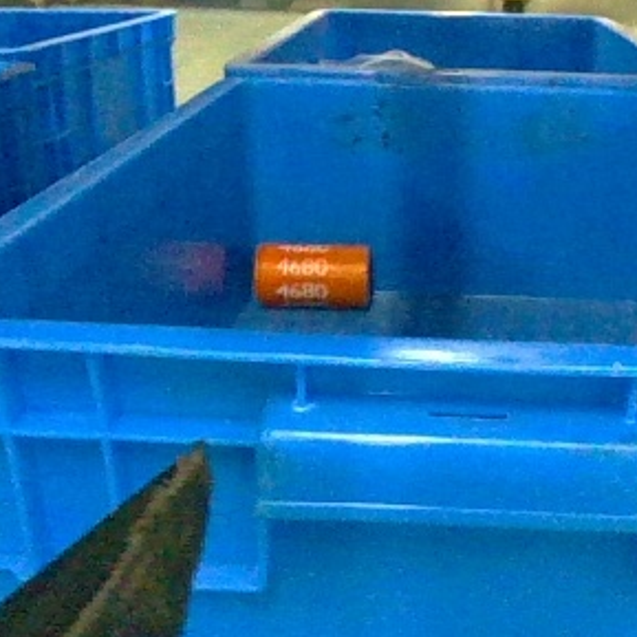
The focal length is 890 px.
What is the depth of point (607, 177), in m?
0.621
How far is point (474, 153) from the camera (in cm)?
61.8
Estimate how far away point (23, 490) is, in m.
0.237
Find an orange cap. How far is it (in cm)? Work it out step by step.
Location: (309, 274)
Edge pixels: (254, 275), (370, 278)
Size in pixels = sqrt((370 - 254)^2 + (278 - 275)^2) = 116 px
Actual size: about 8.0 cm
Depth = focal length * actual size / size in pixels = 890 * 8.0 / 116 = 61.4 cm
